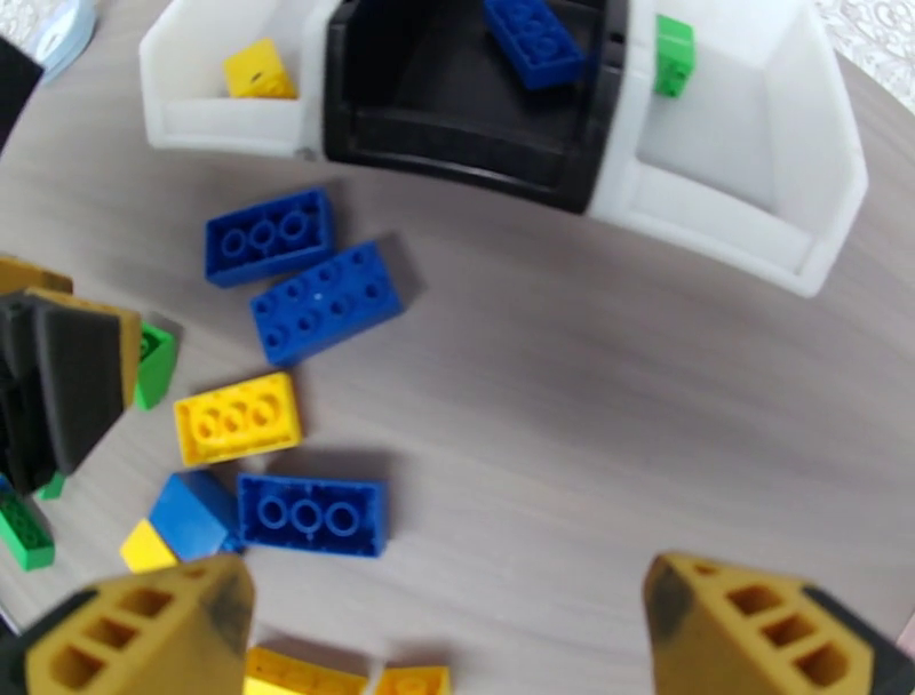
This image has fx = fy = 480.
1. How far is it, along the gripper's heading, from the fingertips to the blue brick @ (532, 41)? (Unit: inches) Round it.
8
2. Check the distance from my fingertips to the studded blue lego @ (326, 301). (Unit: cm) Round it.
14
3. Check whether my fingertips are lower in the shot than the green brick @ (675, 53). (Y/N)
Y
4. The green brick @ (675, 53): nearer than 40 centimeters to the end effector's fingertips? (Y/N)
Y
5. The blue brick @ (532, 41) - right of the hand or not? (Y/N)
Y
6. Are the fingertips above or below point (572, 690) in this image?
above
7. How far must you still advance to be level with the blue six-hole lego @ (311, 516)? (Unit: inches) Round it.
3
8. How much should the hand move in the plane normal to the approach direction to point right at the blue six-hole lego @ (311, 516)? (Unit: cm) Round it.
left: 6, down: 7
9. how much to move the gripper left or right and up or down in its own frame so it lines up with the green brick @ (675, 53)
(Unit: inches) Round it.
right: 4, up: 5
